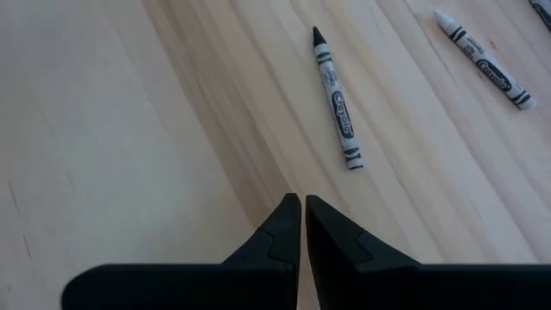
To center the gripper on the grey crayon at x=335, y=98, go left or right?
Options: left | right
right
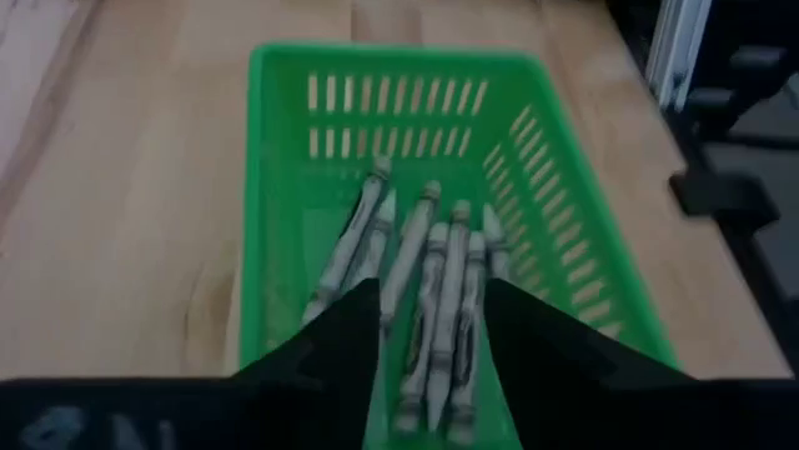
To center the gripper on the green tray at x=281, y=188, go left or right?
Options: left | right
left
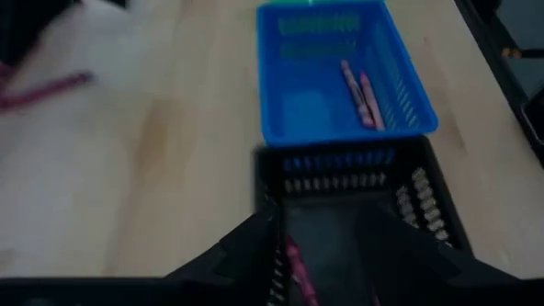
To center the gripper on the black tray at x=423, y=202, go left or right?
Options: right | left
right
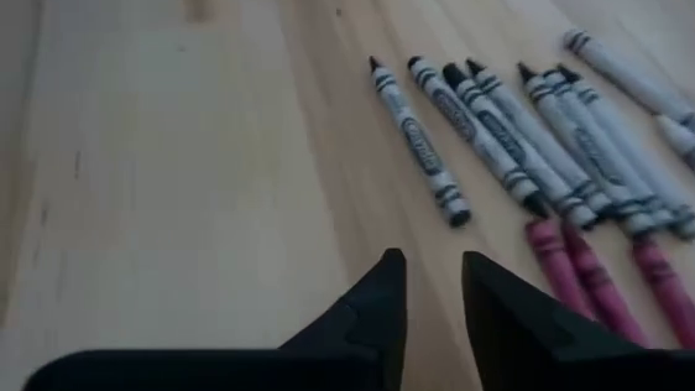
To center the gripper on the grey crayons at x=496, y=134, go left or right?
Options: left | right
right
